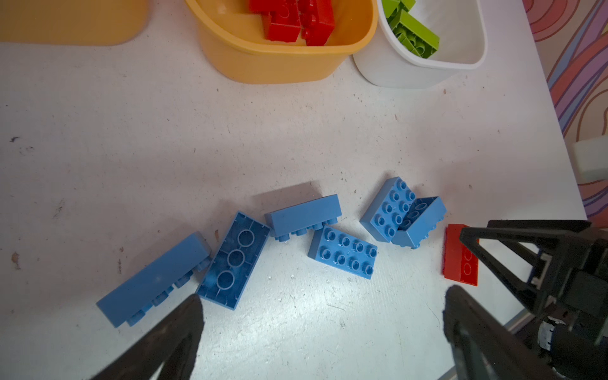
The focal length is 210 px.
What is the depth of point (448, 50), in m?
0.292
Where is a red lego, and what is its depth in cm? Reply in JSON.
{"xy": [461, 263], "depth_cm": 24.9}
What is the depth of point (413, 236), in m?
0.220
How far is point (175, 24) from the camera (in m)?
0.194
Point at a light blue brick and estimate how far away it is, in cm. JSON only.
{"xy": [387, 210], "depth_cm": 22.7}
